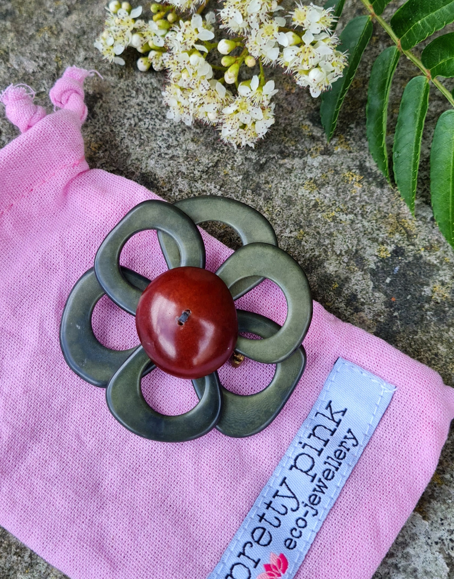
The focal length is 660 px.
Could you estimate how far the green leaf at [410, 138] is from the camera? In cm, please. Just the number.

19.3

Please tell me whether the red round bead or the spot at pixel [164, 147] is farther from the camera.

spot at pixel [164, 147]

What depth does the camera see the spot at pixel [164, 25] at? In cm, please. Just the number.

20.8

